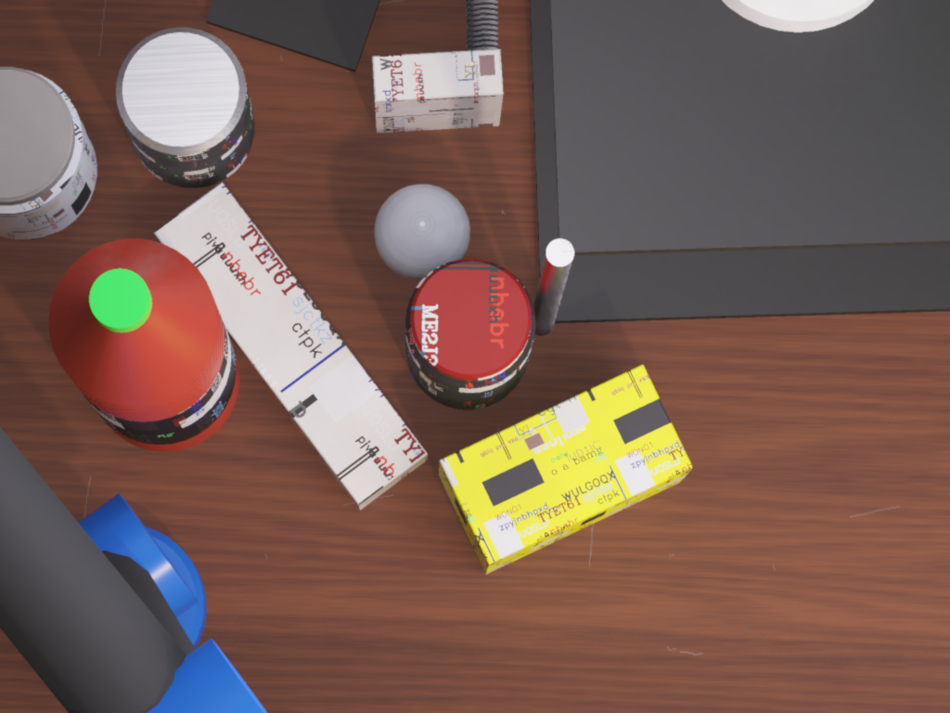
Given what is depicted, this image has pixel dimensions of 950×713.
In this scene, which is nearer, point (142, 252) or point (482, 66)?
point (142, 252)

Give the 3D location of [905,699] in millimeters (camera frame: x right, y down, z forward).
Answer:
(253, 202, 1945)

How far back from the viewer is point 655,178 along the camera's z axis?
1724mm

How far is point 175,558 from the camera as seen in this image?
191.3cm

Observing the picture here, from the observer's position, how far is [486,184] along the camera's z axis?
6.503 ft

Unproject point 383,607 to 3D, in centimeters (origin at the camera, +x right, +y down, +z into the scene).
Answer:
(-5.4, 14.8, 194.7)

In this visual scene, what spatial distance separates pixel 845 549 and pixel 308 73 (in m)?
0.429

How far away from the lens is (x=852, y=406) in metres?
1.968

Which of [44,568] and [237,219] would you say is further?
[237,219]

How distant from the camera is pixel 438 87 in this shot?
1.896m

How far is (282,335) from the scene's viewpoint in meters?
1.931

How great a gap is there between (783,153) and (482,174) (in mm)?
300

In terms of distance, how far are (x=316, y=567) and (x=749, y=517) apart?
25.7 centimetres

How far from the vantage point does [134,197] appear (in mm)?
1977

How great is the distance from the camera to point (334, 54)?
198.5 cm

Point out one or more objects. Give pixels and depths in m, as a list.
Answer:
- bottle (146, 343): 1.687 m
- box (564, 469): 1.874 m

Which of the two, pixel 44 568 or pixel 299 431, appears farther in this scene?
pixel 299 431
